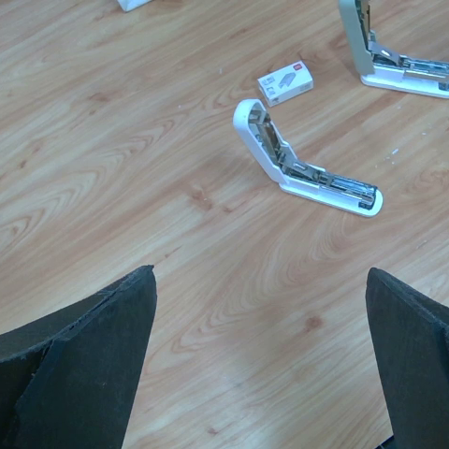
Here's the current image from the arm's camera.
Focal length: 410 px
Input: In the approach direction, what's the distance between the fingertips and the white stapler seen at column 304, row 180? Roughly is fine.
Output: That'd be 203 mm.
Input: How far is the fingertip position from the small staple box seen at column 284, row 83? Roughly is fine.
Output: Around 341 mm to the small staple box seen at column 284, row 83.
Input: In which lateral direction, left or right, does the white stapler seen at column 304, row 180 sit relative to the gripper?
Output: The white stapler seen at column 304, row 180? right.
